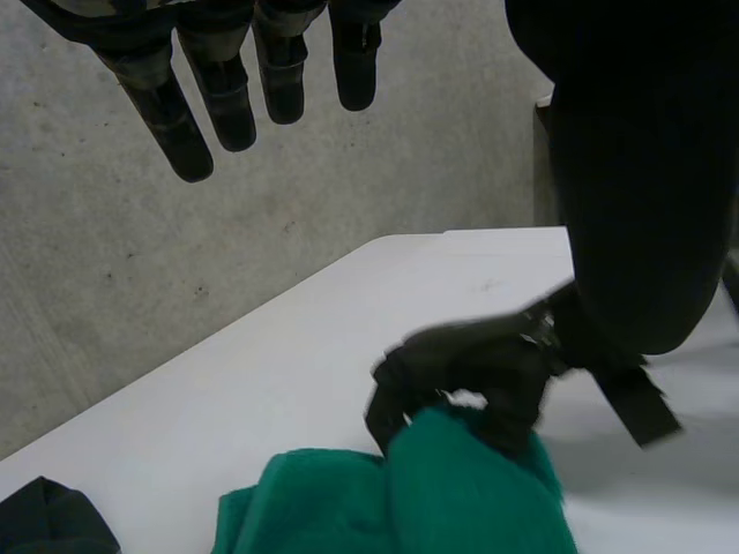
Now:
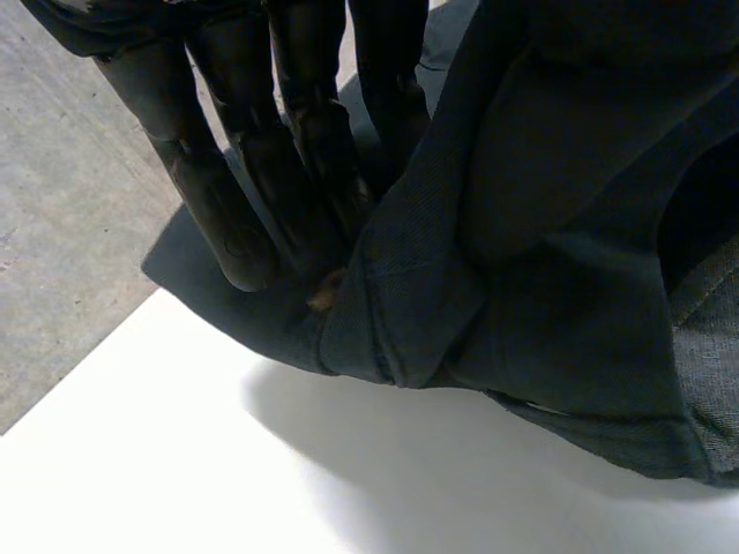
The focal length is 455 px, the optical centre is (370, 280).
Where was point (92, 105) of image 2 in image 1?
[22, 276]
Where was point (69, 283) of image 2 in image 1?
out of view
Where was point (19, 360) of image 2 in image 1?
out of view
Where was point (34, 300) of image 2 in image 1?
out of view
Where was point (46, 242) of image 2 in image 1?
out of view
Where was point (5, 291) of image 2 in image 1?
out of view
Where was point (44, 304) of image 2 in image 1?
out of view
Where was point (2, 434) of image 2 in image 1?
out of view
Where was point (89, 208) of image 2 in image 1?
out of view
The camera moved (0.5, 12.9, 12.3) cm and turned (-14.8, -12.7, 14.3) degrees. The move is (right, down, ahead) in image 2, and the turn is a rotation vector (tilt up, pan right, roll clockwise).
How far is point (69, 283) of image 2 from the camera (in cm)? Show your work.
Same point in image 1: out of view, so can't triangulate
Estimated depth ≈ 50.0 cm
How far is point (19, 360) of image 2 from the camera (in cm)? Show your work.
Same point in image 1: out of view, so can't triangulate
Estimated depth ≈ 47.8 cm
